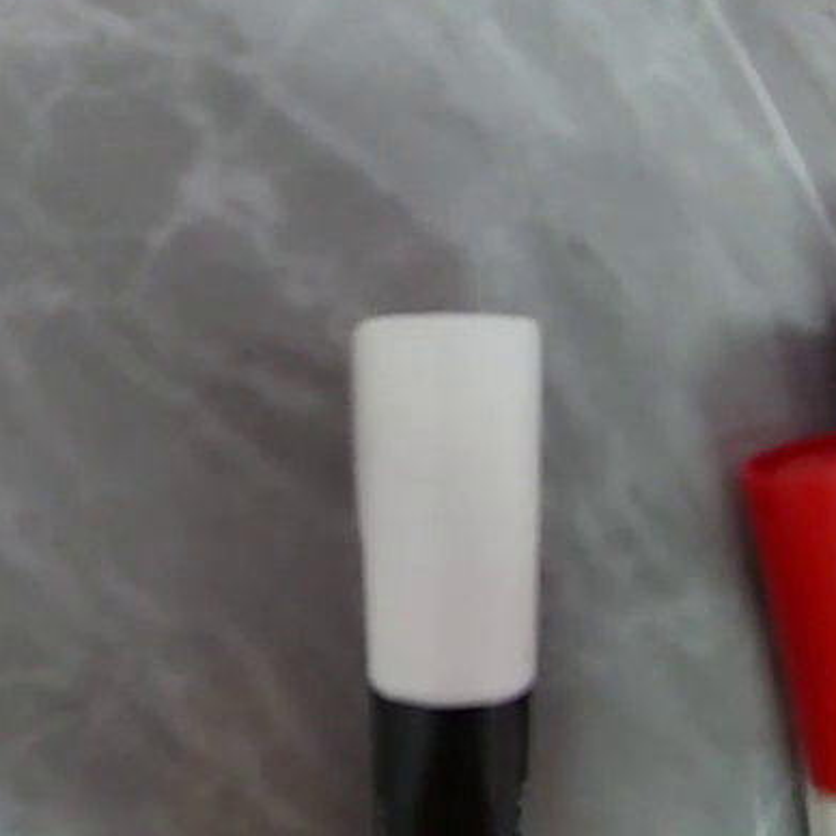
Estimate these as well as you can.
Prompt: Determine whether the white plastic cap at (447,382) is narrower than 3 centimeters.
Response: Yes.

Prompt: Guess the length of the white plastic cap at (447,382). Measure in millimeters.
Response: Approx. 31 millimeters.

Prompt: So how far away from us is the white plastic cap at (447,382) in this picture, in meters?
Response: Approx. 0.068 meters.

